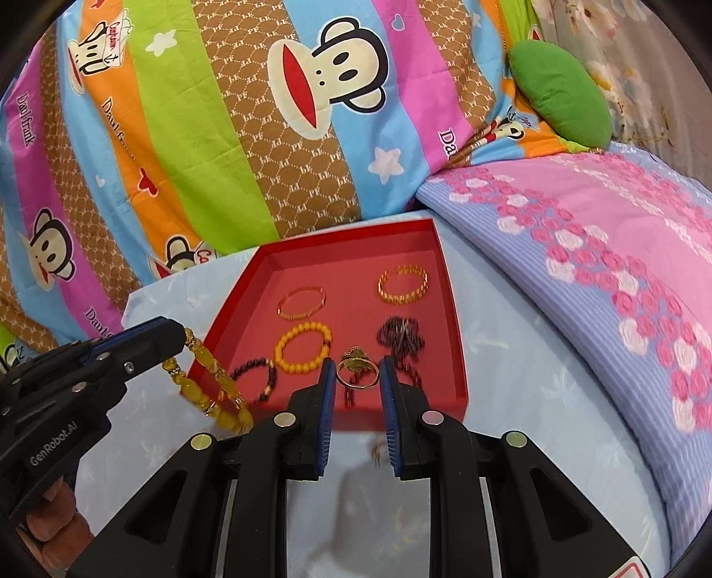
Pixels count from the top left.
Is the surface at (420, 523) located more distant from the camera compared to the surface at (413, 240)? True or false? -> False
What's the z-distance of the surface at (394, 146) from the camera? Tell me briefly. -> 39.0 cm, roughly.
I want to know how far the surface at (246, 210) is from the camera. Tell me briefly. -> 40.8 cm, roughly.
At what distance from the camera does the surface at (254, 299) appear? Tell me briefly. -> Close to 34.9 cm.
